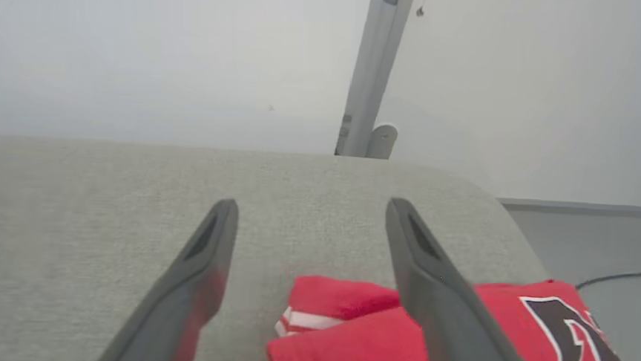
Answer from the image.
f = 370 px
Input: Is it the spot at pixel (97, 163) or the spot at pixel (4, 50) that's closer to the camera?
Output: the spot at pixel (97, 163)
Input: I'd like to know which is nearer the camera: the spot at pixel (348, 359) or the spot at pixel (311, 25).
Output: the spot at pixel (348, 359)
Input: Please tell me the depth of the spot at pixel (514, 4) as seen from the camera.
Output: 0.482 metres
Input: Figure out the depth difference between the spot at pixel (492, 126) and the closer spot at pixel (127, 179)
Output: 0.328 metres
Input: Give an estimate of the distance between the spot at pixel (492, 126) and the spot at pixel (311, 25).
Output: 0.377 metres
